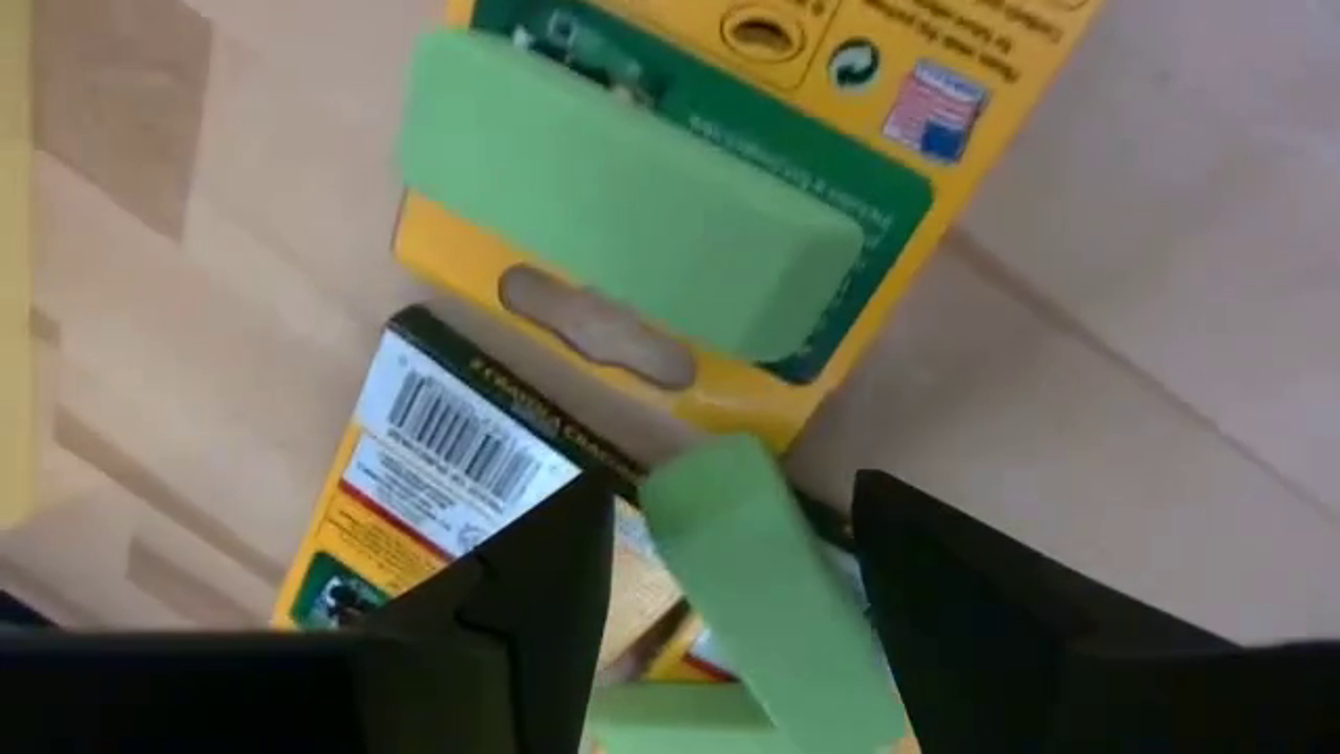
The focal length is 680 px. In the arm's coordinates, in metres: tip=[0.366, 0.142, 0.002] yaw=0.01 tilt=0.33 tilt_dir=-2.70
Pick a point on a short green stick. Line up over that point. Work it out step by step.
Short green stick: pixel (731, 566)
Going straight down, the gripper lands at: (736, 496)
Error right in the image ≈ 0.002 m
Error up in the image ≈ -0.006 m
Image right, in the arm's axes = (cos(yaw), sin(yaw)) = (cos(0.01), sin(0.01)) = (1.000, 0.010)
Image up, in the arm's axes = (-sin(yaw), cos(yaw)) = (-0.010, 1.000)
Move = error right * image right + error up * image up = 0.002 * (1.000, 0.010) + (-0.006) * (-0.010, 1.000) = (0.002, -0.006) m
Goal = tip + move = (0.366, 0.142) + (0.002, -0.006) = (0.368, 0.136) m
Distance to move = sqrt(0.002^2 + (-0.006)^2) = 0.006 m
Lined up already (within 0.02 m)? 0.006 < 0.02, so yes
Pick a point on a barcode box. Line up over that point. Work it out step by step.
Barcode box: pixel (430, 453)
Going straight down, the gripper lands at: (736, 496)
Error right in the image ≈ -0.058 m
Error up in the image ≈ -0.004 m
Image right, in the arm's axes = (cos(yaw), sin(yaw)) = (cos(0.01), sin(0.01)) = (1.000, 0.010)
Image up, in the arm's axes = (-sin(yaw), cos(yaw)) = (-0.010, 1.000)
Move = error right * image right + error up * image up = -0.058 * (1.000, 0.010) + (-0.004) * (-0.010, 1.000) = (-0.058, -0.005) m
Goal = tip + move = (0.366, 0.142) + (-0.058, -0.005) = (0.308, 0.137) m
Distance to move = sqrt((-0.058)^2 + (-0.005)^2) = 0.058 m
Lined up already (within 0.02 m)? 0.058 >= 0.02, so no
